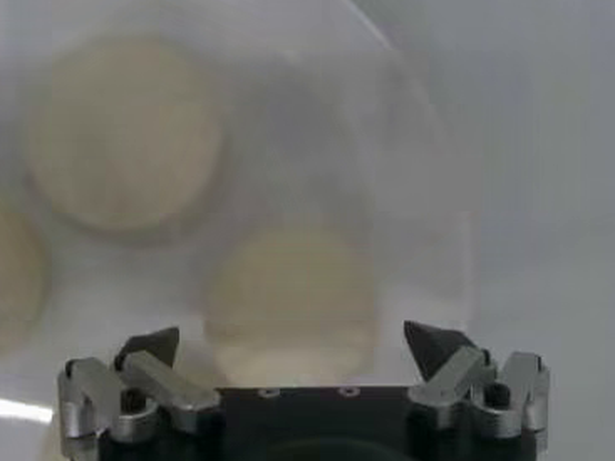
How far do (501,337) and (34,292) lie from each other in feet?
0.742

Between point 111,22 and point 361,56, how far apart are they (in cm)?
11.2

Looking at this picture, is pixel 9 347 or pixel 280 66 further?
pixel 280 66

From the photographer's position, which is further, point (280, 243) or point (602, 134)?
point (602, 134)

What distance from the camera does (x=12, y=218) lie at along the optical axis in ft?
0.713

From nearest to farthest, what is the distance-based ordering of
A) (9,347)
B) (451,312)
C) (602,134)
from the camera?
(9,347), (451,312), (602,134)

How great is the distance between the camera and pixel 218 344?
0.804ft

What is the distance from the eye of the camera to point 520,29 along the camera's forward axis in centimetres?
29.2

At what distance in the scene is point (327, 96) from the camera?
0.254 meters

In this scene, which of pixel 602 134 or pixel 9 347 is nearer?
pixel 9 347

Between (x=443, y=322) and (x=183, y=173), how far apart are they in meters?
0.144

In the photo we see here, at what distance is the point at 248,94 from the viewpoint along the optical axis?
24.4cm

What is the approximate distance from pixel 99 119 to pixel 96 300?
76 mm

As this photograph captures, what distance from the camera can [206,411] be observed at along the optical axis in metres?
0.149

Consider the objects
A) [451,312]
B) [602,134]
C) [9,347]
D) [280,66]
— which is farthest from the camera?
[602,134]

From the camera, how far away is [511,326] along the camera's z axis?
29.5 cm

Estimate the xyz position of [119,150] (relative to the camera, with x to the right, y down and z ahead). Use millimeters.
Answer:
(-80, -34, 230)

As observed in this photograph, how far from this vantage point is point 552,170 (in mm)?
301

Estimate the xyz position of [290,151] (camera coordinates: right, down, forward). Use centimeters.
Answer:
(-0.8, -3.6, 25.2)

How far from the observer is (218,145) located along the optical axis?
0.794 feet

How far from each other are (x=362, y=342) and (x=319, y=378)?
26mm

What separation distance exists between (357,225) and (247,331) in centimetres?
7.1

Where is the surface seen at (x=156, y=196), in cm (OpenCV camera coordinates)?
(-6.6, -1.5, 23.5)
